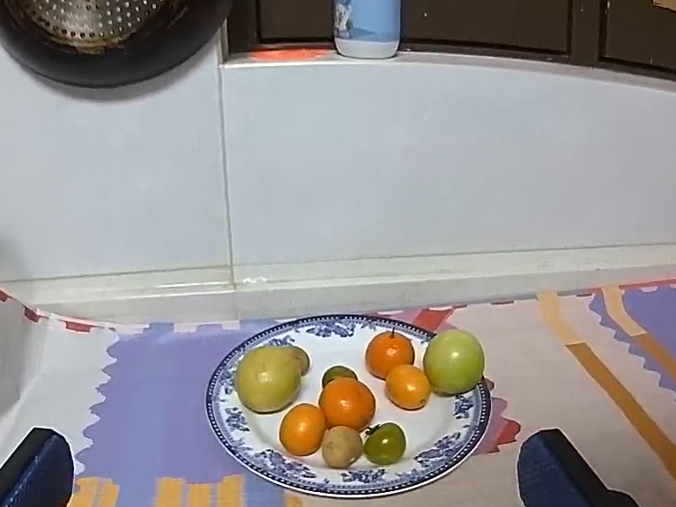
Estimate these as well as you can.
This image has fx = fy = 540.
If a tape measure were stretched from the green apple at [454, 360] to the smaller orange at [302, 428], which way would it unroll in the image, left or right? Left.
Suppose a gust pushed the green apple at [454, 360] leftward in the camera's view. Would that bring it nearer to the yellow-green apple at [269, 379] side to side? Yes.
Which would be the incorrect pick if the instruction was 'take the one on the left in this view', the yellow-green apple at [269, 379] or the small green fruit at [383, 443]? The small green fruit.
